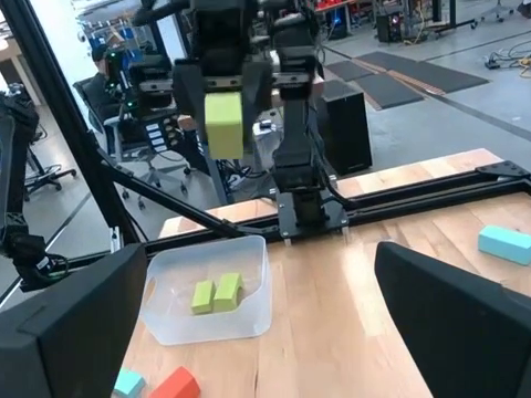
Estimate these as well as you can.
How far is the red block at (181, 377) displaced sideways from the gripper fingers? I need it in millimetres. Tell me briefly.
Answer:
That's 74 mm left.
the 3d offset from hand to the small lime green rectangular block at (228, 300) in hand frame
I need it in millimetres. Tell me briefly.
Answer:
About 19 mm left, 280 mm down and 348 mm forward.
Estimate how much forward motion is left before the fingertips come level with the red block at (181, 377). I need it in millimetres. Tell me briefly.
Answer:
231 mm from the fingertips.
In the gripper's frame of reference, is the red block at (181, 377) up or down from the jaws' axis, and how much? I need it in millimetres. Tell me briefly.
Answer:
307 mm down.
